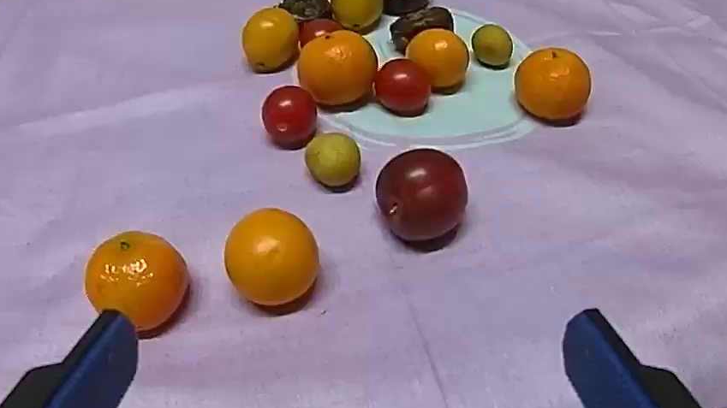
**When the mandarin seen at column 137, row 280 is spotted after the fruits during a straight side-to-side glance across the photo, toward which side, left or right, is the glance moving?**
left

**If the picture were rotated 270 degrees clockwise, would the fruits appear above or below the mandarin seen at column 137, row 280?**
above

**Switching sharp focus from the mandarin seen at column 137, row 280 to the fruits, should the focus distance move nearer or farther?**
farther

